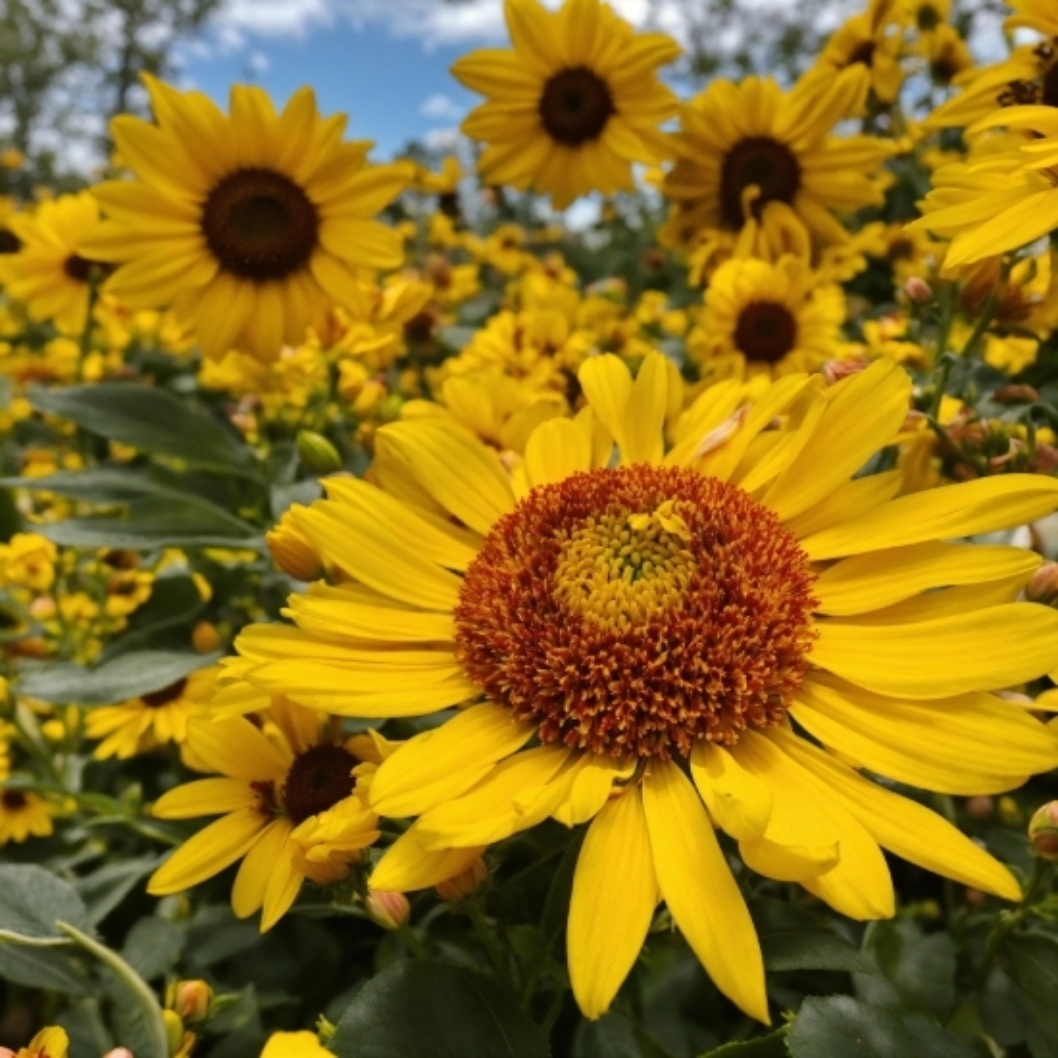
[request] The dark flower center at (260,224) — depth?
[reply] 0.502 m
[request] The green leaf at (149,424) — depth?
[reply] 0.500 m
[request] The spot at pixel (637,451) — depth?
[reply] 0.395 m
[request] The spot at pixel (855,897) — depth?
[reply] 0.296 m
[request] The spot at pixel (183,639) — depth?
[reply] 0.519 m
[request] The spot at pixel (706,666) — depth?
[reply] 0.336 m
